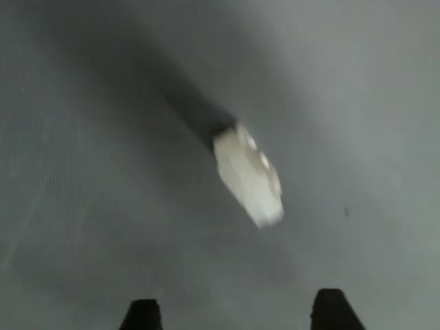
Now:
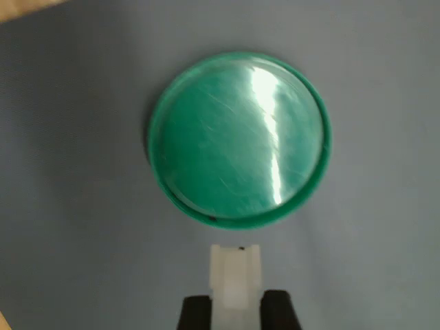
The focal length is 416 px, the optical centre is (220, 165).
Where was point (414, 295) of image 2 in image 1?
[37, 164]
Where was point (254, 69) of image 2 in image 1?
out of view
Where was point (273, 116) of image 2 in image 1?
out of view
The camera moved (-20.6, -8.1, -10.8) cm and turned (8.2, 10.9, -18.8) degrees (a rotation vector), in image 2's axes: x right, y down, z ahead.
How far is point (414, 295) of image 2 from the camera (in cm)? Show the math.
In image 1: (37, 164)
Lens distortion: small
Corrected for the turn = (37, 164) rotated by (-8.2, -10.9, 18.8) degrees = (-64, 146)
Shift in x = -64 - 414 = -478 px
Pixels from centre = -64 - 220 = -284 px
Depth = (focal length * move right - pixels from centre * move ahead) / shift = (416 * (-20.6) - (-284) * (-10.8)) / (-478) = (-8569.6 - 3067.2) / (-478) = -11636.8 / (-478) = 24.3 cm
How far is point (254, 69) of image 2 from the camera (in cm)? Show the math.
In image 1: out of view, so can't triangulate
Depth by eye: about 19.0 cm
